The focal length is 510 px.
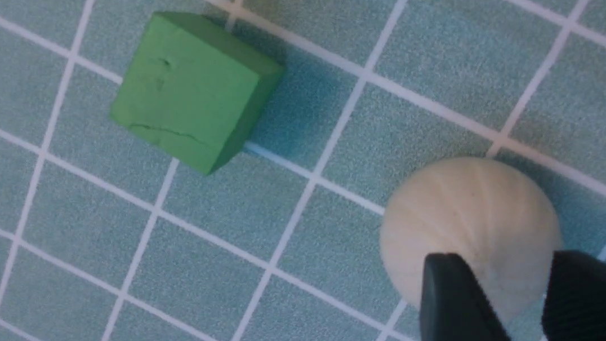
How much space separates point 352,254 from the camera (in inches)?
7.45

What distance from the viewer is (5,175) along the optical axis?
0.21m

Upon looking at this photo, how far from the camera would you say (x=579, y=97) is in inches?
6.37

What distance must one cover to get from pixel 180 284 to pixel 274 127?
77 mm

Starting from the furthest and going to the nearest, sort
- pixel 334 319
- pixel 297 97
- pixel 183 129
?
pixel 334 319 > pixel 297 97 > pixel 183 129

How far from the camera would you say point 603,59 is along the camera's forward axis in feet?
0.52

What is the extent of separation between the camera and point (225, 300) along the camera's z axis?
0.673 feet

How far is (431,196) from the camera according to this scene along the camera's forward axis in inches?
5.85

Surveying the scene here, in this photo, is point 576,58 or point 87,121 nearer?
point 576,58

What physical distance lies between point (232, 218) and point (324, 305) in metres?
0.05

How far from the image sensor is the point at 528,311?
181mm

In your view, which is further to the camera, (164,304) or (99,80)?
(164,304)

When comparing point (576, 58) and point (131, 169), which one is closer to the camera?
point (576, 58)

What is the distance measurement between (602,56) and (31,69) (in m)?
0.20

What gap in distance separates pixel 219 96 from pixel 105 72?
6.7 cm

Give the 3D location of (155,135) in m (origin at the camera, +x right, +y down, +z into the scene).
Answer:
(-0.044, -0.011, 0.154)

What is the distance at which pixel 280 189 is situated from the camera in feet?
0.62

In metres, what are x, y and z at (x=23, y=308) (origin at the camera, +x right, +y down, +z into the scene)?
(-0.122, 0.060, 0.224)

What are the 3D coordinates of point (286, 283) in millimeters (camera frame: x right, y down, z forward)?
(-6, 44, 198)

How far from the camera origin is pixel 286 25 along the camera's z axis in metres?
0.17

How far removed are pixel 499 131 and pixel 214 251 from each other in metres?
0.11

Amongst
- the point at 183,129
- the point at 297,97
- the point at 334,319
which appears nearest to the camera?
the point at 183,129

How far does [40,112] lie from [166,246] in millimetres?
71
